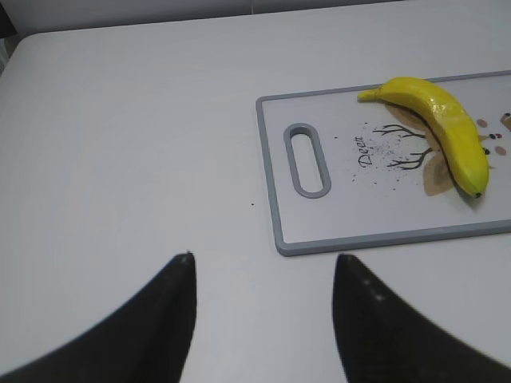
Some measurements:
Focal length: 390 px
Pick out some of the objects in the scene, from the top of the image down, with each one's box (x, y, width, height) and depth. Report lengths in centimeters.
white cutting board: [256, 72, 255, 183], 42.1 cm
yellow banana: [358, 77, 131, 121], 41.9 cm

